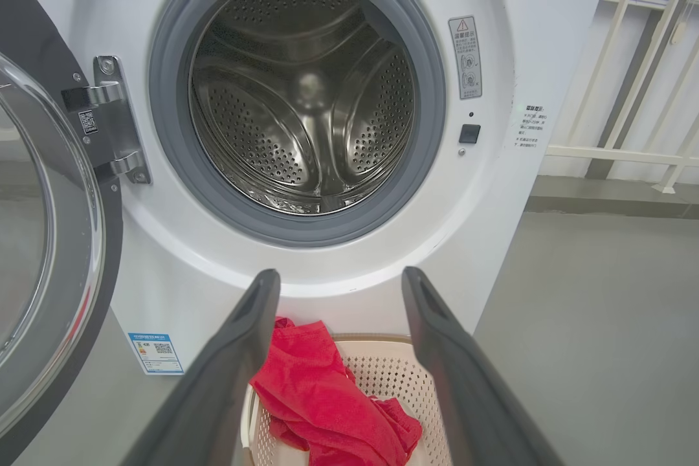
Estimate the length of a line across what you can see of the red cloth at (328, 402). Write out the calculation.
Real span ≈ 13.3 cm
Edges: (287, 443), (354, 379)
Apparent span = sqrt((354 - 287)^2 + (443 - 379)^2) = 93 px
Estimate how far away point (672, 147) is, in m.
1.14
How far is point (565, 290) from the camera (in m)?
0.85
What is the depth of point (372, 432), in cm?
40.9
